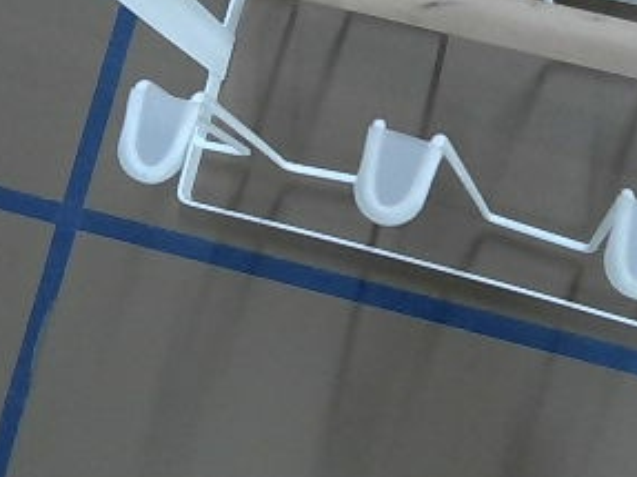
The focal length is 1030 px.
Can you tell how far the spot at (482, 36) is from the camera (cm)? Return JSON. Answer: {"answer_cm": 25.3}
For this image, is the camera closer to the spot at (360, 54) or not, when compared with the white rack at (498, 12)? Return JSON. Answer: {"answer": false}
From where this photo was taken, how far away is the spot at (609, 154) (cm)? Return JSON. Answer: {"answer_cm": 40.9}
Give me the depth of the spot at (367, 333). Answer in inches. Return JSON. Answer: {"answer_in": 16.7}
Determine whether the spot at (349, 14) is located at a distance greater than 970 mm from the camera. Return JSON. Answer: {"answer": false}
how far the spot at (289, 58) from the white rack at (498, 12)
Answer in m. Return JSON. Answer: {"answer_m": 0.196}
